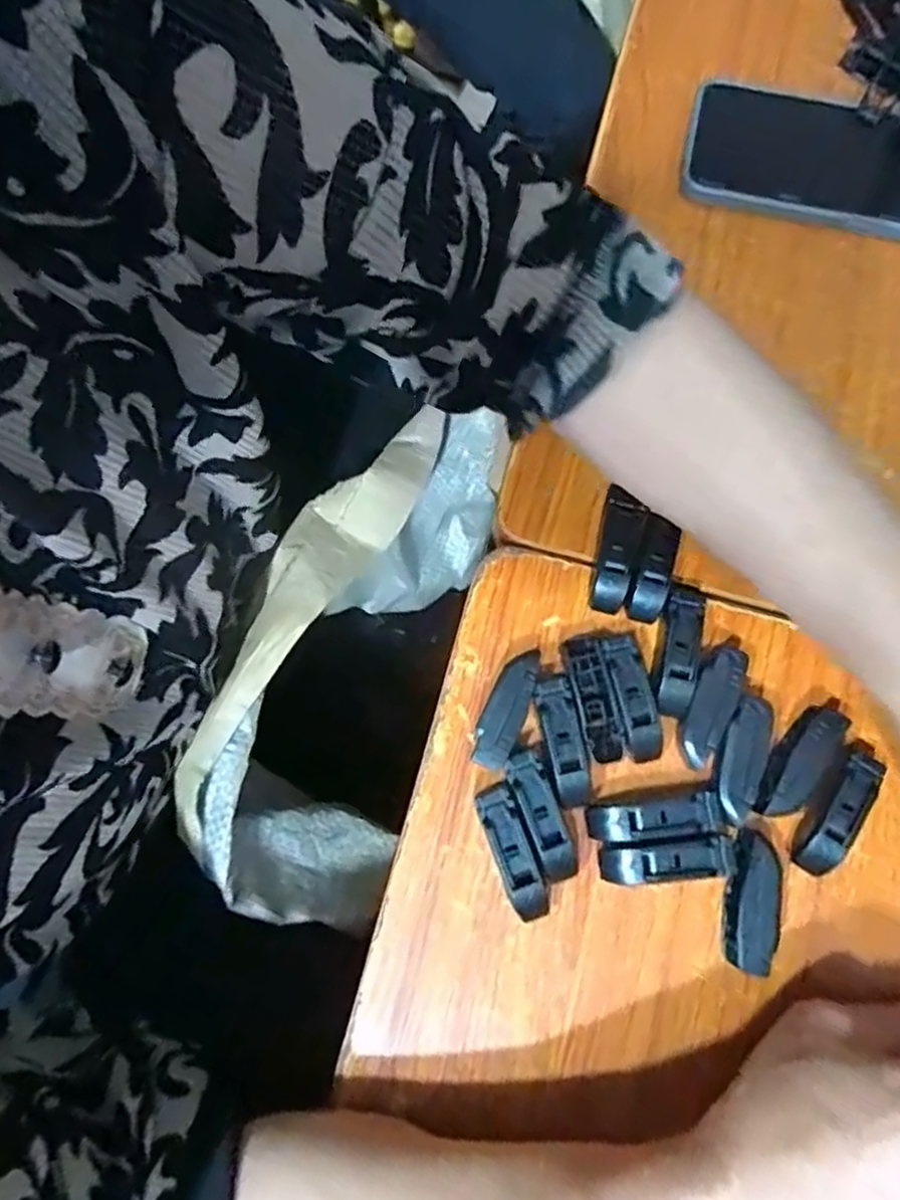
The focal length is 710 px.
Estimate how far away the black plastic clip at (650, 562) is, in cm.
32.7
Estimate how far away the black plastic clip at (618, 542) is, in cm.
33.0
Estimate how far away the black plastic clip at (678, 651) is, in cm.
31.9
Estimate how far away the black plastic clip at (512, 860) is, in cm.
30.1
